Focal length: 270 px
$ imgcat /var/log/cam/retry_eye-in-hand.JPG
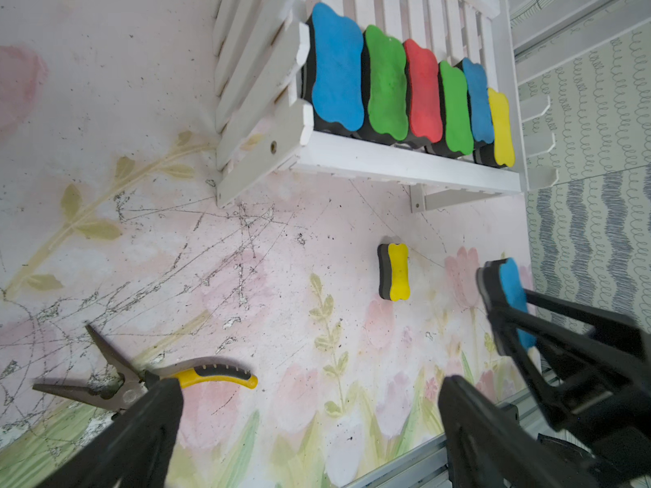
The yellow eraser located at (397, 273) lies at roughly thirty-seven centimetres from the camera.
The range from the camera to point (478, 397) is eight centimetres.
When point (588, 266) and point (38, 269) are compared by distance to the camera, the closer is point (38, 269).
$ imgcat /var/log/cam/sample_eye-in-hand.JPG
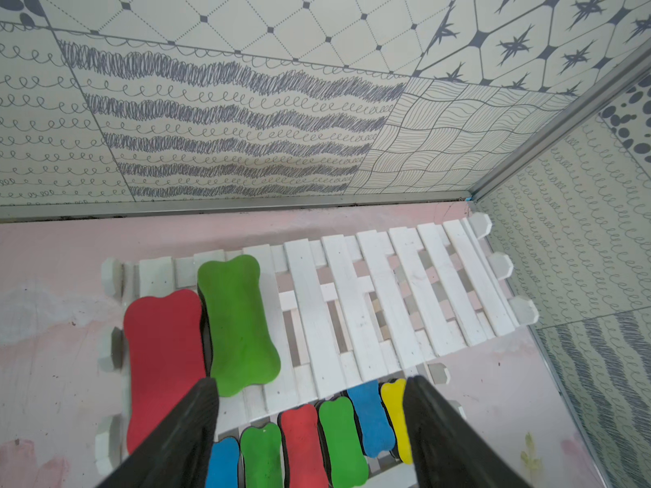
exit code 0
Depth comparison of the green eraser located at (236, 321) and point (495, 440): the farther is point (495, 440).
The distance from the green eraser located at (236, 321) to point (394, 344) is eleven centimetres.
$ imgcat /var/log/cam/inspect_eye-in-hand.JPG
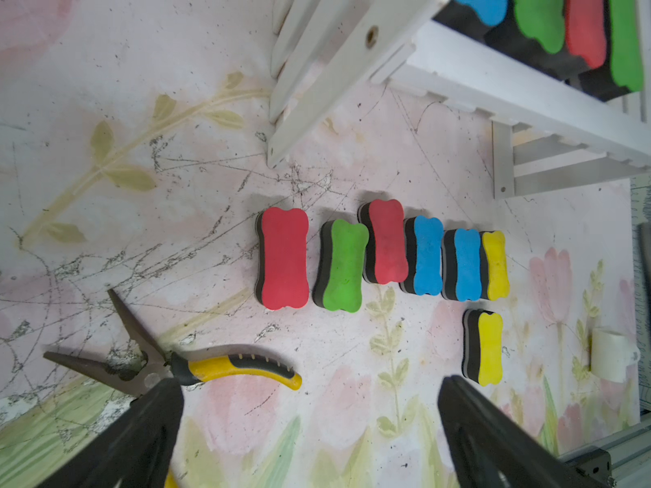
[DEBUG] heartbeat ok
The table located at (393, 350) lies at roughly twenty-seven centimetres from the camera.
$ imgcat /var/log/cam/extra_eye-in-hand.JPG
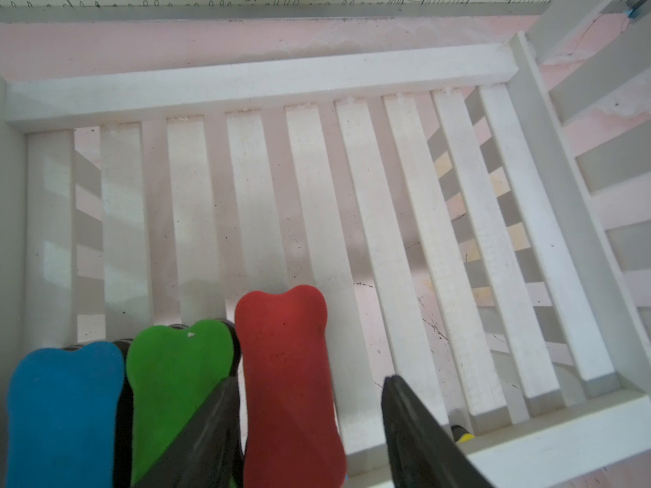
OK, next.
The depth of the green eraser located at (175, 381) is ten centimetres.
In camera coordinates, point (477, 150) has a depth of seventeen centimetres.
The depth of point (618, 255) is fifteen centimetres.
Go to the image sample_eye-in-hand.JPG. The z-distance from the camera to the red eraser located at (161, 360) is thirteen centimetres.
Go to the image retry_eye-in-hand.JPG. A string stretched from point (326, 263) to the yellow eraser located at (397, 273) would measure ten centimetres.
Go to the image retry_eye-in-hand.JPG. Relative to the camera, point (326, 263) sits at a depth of thirty-three centimetres.
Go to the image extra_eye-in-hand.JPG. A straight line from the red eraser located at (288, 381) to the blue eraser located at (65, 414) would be eight centimetres long.
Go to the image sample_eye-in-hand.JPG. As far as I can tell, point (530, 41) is forty centimetres from the camera.
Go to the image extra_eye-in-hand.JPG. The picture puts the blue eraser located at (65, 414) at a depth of nine centimetres.
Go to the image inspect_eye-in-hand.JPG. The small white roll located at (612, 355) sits forty-one centimetres from the camera.
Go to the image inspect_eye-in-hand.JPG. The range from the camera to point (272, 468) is twenty-two centimetres.
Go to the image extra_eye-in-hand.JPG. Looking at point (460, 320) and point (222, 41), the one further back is point (222, 41).
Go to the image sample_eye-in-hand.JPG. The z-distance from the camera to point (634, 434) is fifty-three centimetres.
